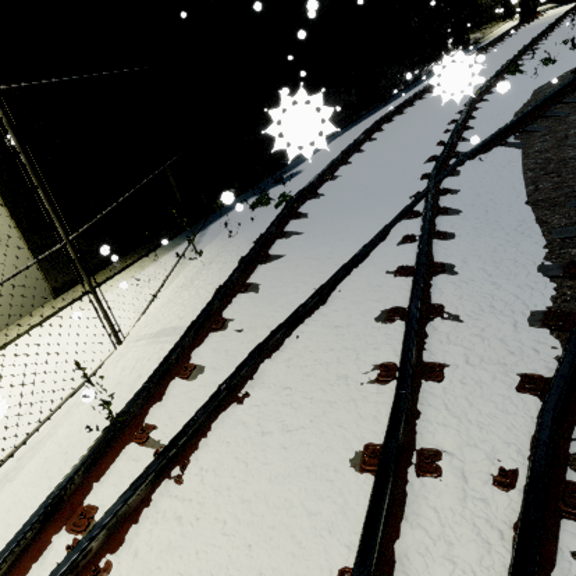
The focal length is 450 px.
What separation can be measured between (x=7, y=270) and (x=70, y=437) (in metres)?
4.38

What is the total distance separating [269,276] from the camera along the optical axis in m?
5.38

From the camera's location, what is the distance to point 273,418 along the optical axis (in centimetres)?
332

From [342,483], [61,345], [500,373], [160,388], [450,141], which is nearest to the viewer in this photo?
[342,483]

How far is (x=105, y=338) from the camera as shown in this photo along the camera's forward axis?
566cm

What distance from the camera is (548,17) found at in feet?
75.1

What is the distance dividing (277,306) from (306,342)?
0.81 metres

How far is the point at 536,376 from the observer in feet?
10.1

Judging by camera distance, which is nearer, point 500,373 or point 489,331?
point 500,373

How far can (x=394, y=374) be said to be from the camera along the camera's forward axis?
3310mm

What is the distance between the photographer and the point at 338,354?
147 inches

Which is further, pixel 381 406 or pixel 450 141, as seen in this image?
pixel 450 141

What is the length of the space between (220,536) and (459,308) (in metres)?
2.53

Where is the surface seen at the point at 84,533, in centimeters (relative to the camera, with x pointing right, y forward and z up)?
(-133, 278, -158)

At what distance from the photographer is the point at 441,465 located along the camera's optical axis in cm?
263

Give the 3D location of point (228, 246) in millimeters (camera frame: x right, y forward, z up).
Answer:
(-928, 6672, 630)

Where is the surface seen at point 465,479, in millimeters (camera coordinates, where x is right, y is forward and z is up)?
(916, 2549, -1009)

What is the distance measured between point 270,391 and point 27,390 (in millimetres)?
3332

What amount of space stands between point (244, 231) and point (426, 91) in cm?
999

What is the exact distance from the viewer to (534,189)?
577cm

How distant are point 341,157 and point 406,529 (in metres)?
7.78

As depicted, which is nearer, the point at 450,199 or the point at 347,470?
the point at 347,470

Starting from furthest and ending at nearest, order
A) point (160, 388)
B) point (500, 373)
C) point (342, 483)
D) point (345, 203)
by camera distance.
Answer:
1. point (345, 203)
2. point (160, 388)
3. point (500, 373)
4. point (342, 483)
